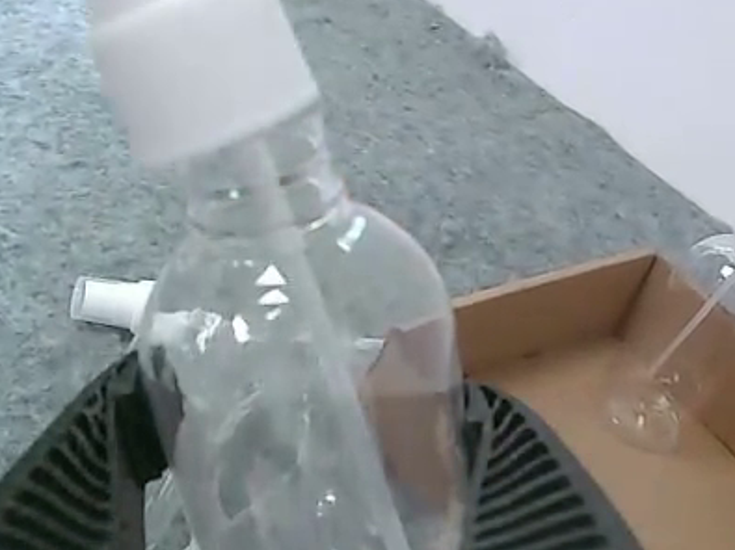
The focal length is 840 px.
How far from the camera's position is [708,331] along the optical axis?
372mm

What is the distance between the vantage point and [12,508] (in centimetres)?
9.6

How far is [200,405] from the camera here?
0.11 metres

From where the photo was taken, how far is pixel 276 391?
110 millimetres

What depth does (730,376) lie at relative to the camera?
1.216 ft

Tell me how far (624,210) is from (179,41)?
456 millimetres

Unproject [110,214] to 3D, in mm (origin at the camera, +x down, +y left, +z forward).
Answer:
(-28, 120, 387)

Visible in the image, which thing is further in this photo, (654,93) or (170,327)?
(654,93)

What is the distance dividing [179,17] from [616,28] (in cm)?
51.1

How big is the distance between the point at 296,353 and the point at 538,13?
0.54 metres

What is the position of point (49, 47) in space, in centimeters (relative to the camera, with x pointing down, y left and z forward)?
(-13.2, 18.5, 47.6)

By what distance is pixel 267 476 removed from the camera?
0.12 metres

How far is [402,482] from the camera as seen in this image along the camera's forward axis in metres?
0.12

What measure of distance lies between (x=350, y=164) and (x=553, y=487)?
376 mm

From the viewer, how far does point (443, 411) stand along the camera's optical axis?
12.0 cm

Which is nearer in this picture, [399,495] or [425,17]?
[399,495]

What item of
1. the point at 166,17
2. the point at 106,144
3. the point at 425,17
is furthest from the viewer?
the point at 425,17

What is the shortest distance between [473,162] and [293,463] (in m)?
0.41

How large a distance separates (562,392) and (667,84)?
252mm

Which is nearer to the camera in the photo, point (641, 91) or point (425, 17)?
point (641, 91)

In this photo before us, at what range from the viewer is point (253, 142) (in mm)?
98

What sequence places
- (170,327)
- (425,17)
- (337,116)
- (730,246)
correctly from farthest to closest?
1. (425,17)
2. (337,116)
3. (730,246)
4. (170,327)

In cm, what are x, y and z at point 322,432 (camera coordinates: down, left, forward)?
(2.1, 0.6, 11.1)
